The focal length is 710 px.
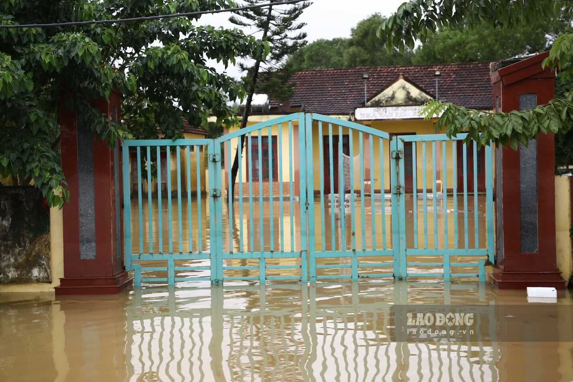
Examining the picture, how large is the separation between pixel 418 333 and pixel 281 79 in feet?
63.8

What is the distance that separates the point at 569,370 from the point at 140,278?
5.48m

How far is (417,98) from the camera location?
90.0 feet

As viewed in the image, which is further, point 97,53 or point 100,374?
point 97,53

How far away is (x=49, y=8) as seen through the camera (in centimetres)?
832

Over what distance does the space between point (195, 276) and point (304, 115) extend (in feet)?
8.70

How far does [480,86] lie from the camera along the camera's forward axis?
29399mm

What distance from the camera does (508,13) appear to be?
5.73 m

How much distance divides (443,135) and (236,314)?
10.7 ft

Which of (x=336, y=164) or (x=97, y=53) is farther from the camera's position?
(x=336, y=164)

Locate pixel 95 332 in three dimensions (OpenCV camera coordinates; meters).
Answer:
(-1.75, 1.30, 6.51)

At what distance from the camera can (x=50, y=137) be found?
7.80m

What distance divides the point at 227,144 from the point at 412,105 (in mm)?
7328

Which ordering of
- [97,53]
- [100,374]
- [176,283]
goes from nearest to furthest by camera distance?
[100,374] → [97,53] → [176,283]

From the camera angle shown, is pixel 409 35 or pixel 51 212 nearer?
pixel 409 35

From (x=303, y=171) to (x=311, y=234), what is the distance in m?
0.79

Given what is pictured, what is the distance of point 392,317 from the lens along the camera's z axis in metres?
6.86

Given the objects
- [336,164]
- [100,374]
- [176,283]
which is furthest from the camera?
[336,164]

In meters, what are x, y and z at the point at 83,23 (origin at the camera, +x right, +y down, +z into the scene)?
(-2.22, -1.83, 7.79)

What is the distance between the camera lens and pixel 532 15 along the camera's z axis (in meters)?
5.84

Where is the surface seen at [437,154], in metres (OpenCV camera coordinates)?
(5.93, -1.43, 27.90)

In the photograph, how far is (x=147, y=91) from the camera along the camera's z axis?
969cm

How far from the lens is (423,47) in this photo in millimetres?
42337
